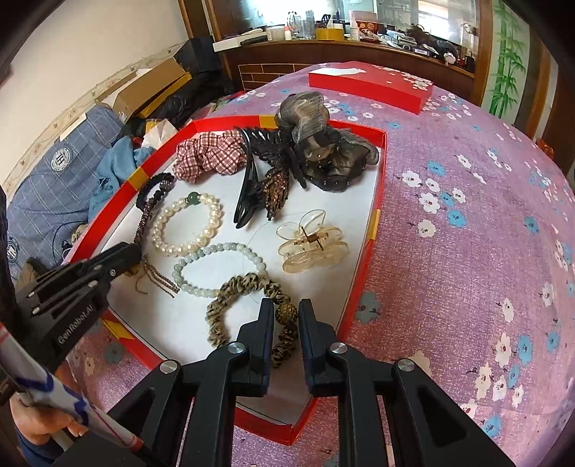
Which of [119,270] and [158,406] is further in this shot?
[119,270]

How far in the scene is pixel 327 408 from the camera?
10.3 centimetres

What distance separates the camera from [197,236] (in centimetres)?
16.8

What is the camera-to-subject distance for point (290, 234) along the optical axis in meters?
0.17

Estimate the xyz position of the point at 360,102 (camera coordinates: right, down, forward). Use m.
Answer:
(0.136, -0.258, 0.311)

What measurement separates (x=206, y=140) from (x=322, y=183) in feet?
0.44

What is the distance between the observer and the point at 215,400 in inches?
2.00

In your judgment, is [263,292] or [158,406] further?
[263,292]

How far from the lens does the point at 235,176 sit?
21.0 centimetres

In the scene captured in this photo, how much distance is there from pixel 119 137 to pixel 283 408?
4.002 feet

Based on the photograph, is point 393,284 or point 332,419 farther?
point 393,284

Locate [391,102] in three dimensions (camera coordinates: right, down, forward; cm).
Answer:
(19.5, -26.2, 29.9)

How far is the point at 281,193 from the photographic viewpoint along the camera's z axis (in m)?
0.17

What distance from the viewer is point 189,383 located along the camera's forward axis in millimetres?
61

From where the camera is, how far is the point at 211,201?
18.5cm

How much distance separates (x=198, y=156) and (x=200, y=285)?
0.430 ft

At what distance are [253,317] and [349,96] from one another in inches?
16.14

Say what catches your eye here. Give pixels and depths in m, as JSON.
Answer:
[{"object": "purple floral cloth", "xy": [467, 216], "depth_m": 0.162}, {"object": "red lid", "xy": [370, 86], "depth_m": 0.301}, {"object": "leopard-print scrunchie", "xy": [230, 291], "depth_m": 0.136}]
